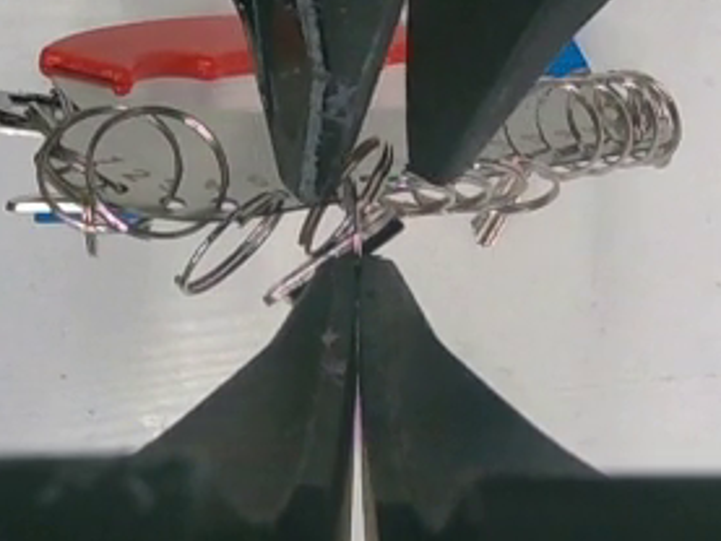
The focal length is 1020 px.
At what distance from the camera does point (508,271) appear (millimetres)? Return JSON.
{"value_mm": 293}
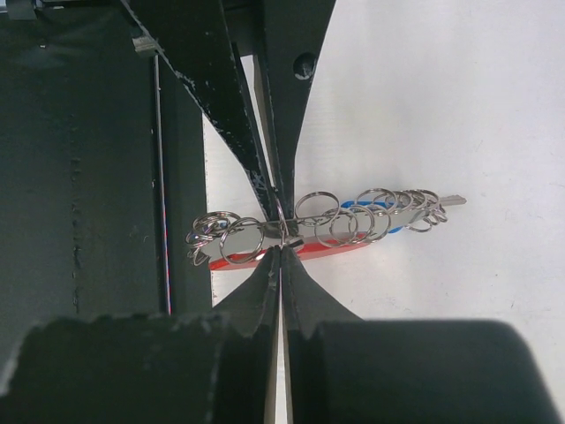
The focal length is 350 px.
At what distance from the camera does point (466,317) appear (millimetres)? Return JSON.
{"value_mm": 258}
